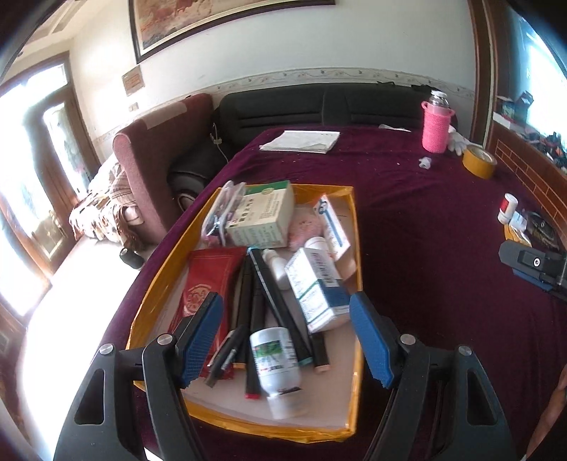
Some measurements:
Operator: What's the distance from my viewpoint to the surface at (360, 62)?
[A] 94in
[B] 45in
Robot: B
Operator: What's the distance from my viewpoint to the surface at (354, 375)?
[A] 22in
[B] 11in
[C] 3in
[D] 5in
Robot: D
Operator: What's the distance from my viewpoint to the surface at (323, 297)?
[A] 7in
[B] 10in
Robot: A
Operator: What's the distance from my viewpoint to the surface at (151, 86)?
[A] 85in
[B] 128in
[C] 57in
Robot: C
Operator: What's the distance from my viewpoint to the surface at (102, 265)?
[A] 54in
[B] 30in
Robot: A
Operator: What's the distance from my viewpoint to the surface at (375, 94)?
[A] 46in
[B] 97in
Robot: A
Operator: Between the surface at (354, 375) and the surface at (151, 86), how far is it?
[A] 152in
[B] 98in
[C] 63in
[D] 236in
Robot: B
